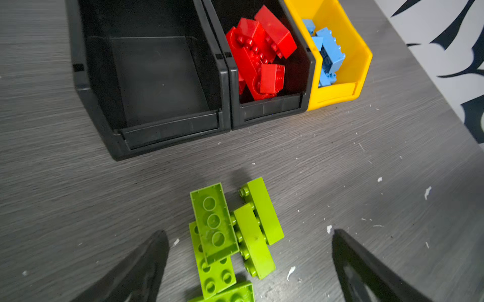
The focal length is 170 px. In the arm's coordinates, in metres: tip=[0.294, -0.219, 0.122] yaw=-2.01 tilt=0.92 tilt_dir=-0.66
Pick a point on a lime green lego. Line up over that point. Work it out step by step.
Lime green lego: pixel (212, 216)
Where the gripper would land: (223, 235)
Offset right in the picture ≈ -0.012 m
Offset up in the picture ≈ 0.015 m
Picture right, in the arm's axes = (cos(yaw), sin(yaw)) = (cos(-2.01), sin(-2.01)) = (-0.425, -0.905)
Picture up, in the arm's axes = (-sin(yaw), cos(yaw)) = (0.905, -0.425)
Move = offset right × picture right + offset up × picture up = -0.012 × (-0.425, -0.905) + 0.015 × (0.905, -0.425) = (0.019, 0.004) m
New position = tip + move = (0.294, -0.219) + (0.019, 0.004) = (0.313, -0.215) m
Length of the move = √(0.019² + 0.004²) = 0.019 m
Lined up before moving (within 0.02 m)? 0.019 < 0.02, so yes
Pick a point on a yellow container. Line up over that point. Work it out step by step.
Yellow container: pixel (325, 11)
Where the gripper would land: (223, 235)
Offset right in the picture ≈ 0.160 m
Offset up in the picture ≈ 0.336 m
Picture right, in the arm's axes = (cos(yaw), sin(yaw)) = (cos(-2.01), sin(-2.01)) = (-0.425, -0.905)
Picture up, in the arm's axes = (-sin(yaw), cos(yaw)) = (0.905, -0.425)
Move = offset right × picture right + offset up × picture up = 0.160 × (-0.425, -0.905) + 0.336 × (0.905, -0.425) = (0.236, -0.288) m
New position = tip + move = (0.294, -0.219) + (0.236, -0.288) = (0.530, -0.507) m
Length of the move = √(0.236² + (-0.288)²) = 0.372 m
Lined up before moving (within 0.02 m)? 0.372 ≥ 0.02, so no
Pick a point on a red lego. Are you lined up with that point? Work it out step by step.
Red lego: pixel (279, 39)
Where the gripper would land: (223, 235)
Offset right in the picture ≈ 0.049 m
Offset up in the picture ≈ 0.202 m
Picture right, in the arm's axes = (cos(yaw), sin(yaw)) = (cos(-2.01), sin(-2.01)) = (-0.425, -0.905)
Picture up, in the arm's axes = (-sin(yaw), cos(yaw)) = (0.905, -0.425)
Move = offset right × picture right + offset up × picture up = 0.049 × (-0.425, -0.905) + 0.202 × (0.905, -0.425) = (0.162, -0.130) m
New position = tip + move = (0.294, -0.219) + (0.162, -0.130) = (0.456, -0.349) m
Length of the move = √(0.162² + (-0.130)²) = 0.208 m
Lined up (within 0.02 m)? 0.208 ≥ 0.02, so no
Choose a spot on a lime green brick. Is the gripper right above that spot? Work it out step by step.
Lime green brick: pixel (259, 263)
Where the gripper would land: (223, 235)
Offset right in the picture ≈ 0.037 m
Offset up in the picture ≈ -0.024 m
Picture right, in the arm's axes = (cos(yaw), sin(yaw)) = (cos(-2.01), sin(-2.01)) = (-0.425, -0.905)
Picture up, in the arm's axes = (-sin(yaw), cos(yaw)) = (0.905, -0.425)
Move = offset right × picture right + offset up × picture up = 0.037 × (-0.425, -0.905) + (-0.024) × (0.905, -0.425) = (-0.037, -0.023) m
New position = tip + move = (0.294, -0.219) + (-0.037, -0.023) = (0.257, -0.242) m
Length of the move = √((-0.037)² + (-0.023)²) = 0.044 m
Lined up (within 0.02 m)? 0.044 ≥ 0.02, so no
